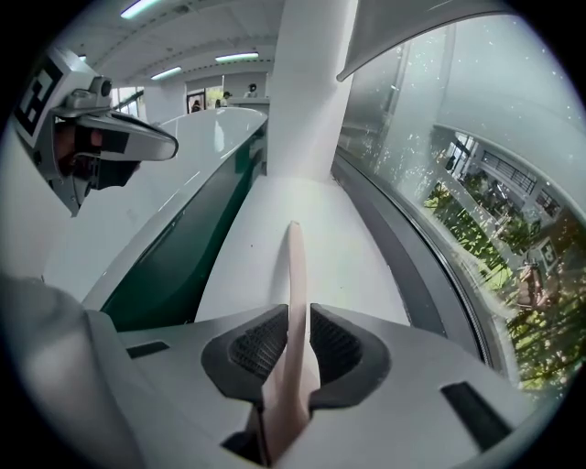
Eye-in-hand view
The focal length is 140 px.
dist the point at (329,313) to the white ledge @ (321,220) ... 21.1cm.
the point at (336,234) camera depth ... 24.6cm.
the point at (386,282) observed depth ... 17.9cm.
